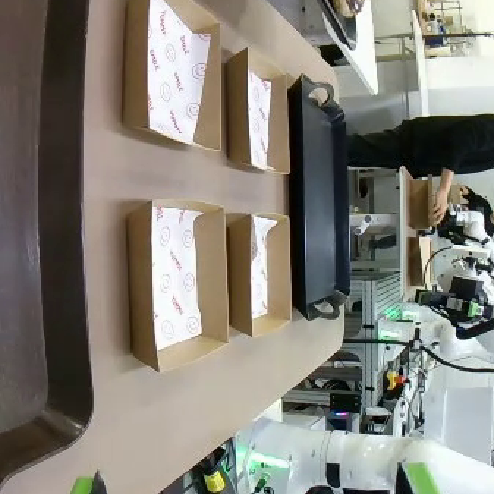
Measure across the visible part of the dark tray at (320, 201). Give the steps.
Physical size ≈ 41.8 cm
Edges: (315, 83), (322, 316)
Size in the image = sqrt((322 - 315)^2 + (316 - 83)^2) = 233 px
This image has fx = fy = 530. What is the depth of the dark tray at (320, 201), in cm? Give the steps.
Depth = focal length * physical size / size in the image = 530 * 41.8 / 233 = 95.1 cm
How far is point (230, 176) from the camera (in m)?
0.609
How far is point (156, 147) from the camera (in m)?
0.464
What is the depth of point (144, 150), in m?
0.447
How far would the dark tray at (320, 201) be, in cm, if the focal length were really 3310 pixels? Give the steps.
Depth = focal length * physical size / size in the image = 3310 * 41.8 / 233 = 593.8 cm
